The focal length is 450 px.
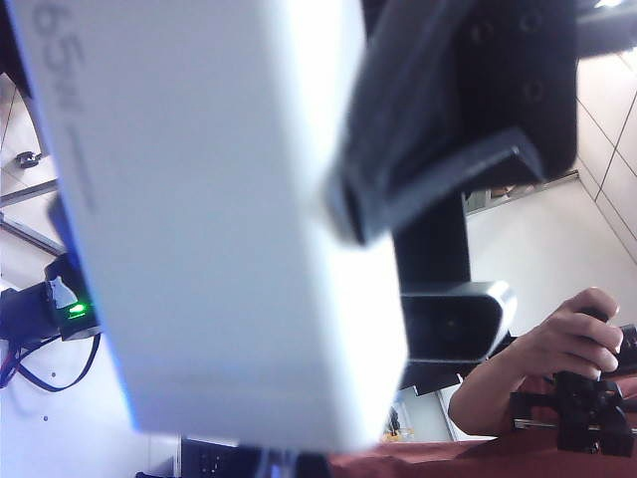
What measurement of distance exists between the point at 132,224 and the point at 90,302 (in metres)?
0.410

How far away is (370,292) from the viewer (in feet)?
0.240

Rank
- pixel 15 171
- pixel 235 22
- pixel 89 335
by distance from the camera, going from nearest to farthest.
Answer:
pixel 235 22, pixel 89 335, pixel 15 171

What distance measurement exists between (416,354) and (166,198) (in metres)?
0.105

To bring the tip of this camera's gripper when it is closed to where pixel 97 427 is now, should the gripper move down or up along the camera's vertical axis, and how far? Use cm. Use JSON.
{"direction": "down", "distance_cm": 18.4}

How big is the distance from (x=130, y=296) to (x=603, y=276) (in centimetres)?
443.3

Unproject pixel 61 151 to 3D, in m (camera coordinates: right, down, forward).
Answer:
(-0.038, -0.013, 0.066)

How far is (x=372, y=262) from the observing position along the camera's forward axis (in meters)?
0.075

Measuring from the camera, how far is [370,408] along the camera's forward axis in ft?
0.229

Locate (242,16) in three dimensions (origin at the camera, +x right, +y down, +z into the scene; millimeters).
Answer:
(-10, -27, 54)

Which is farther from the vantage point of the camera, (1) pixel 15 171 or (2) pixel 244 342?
(1) pixel 15 171

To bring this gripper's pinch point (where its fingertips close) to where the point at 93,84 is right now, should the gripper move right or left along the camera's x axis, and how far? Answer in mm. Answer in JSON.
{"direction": "left", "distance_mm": 23}

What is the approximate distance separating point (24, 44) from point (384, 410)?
0.255 ft

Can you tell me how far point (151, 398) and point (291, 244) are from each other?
3.8cm

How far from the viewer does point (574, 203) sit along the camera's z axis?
13.416 feet

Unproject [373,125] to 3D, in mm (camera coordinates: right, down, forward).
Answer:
(7, -17, 66)

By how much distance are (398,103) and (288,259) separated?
2.9 cm

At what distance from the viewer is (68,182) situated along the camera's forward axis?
6.7cm

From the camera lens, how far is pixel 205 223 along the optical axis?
0.062m

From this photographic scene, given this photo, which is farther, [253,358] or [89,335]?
[89,335]

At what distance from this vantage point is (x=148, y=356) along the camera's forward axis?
7.2 centimetres

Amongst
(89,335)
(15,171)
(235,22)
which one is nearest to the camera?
(235,22)

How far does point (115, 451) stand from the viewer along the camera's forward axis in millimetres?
553

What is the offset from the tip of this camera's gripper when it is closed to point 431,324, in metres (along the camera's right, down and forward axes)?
(0.042, -0.011, 0.049)

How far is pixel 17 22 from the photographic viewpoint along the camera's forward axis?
0.208 ft

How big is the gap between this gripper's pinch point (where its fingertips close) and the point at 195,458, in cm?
64.7
